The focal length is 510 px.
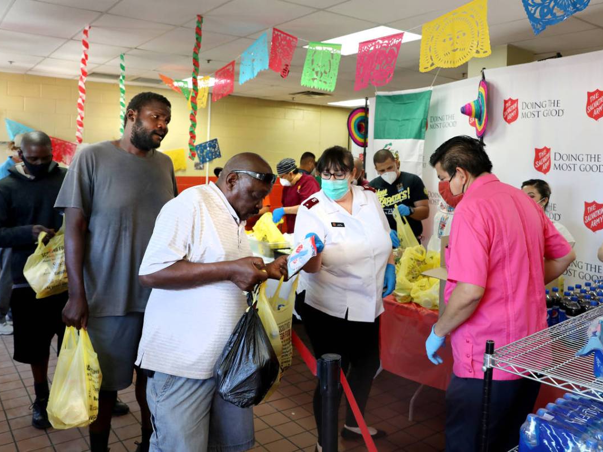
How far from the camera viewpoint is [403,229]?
12.7 ft

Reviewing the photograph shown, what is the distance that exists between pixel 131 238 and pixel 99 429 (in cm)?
90

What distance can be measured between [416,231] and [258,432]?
245cm

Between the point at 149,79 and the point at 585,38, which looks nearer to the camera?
the point at 585,38

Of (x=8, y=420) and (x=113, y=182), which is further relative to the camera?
(x=8, y=420)

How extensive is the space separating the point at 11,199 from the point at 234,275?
216 centimetres

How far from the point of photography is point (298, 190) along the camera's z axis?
17.3 ft

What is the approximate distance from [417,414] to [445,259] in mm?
1351

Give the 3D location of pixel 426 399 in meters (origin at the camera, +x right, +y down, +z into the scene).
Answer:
(0.89, 1.23, 3.64)

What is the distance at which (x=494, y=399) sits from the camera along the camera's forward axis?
6.16 feet

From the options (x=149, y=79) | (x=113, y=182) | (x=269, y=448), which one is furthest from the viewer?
(x=149, y=79)

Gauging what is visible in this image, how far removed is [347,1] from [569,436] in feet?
13.6

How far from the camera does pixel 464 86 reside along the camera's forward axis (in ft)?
16.7

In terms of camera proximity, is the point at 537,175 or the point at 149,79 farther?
the point at 149,79

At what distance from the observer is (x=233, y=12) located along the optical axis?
4.93 meters

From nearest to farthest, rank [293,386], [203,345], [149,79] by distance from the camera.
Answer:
[203,345], [293,386], [149,79]

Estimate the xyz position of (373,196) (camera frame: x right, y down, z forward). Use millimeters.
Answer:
(381, -154, 2701)

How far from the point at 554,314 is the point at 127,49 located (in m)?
5.99

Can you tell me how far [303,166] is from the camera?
7.45 metres

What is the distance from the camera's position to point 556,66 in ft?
14.0

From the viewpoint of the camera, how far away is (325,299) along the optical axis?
2540 millimetres

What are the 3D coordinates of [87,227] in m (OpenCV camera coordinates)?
(-0.95, 0.01, 2.27)

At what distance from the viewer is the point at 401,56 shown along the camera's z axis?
673 centimetres
